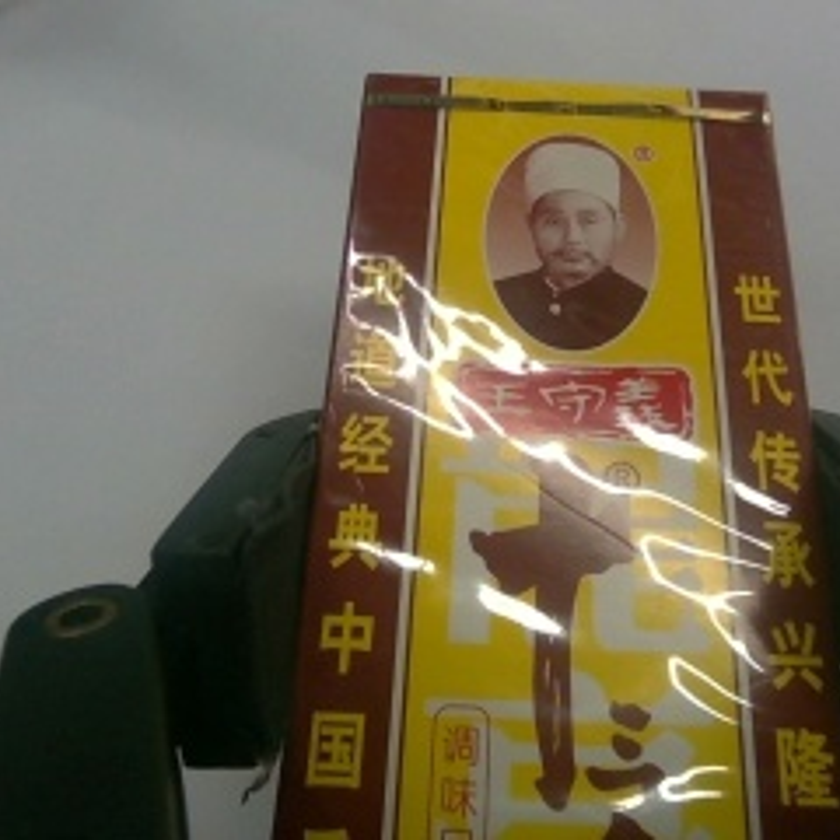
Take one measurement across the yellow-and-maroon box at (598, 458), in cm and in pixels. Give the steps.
Physical span ~ 5.2 cm
Opposite edges: (323, 458), (810, 458)
Span in the image = 810 - 323 = 487 px
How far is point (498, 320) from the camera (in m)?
0.087
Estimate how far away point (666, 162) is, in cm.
9.4
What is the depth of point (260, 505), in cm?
7.0
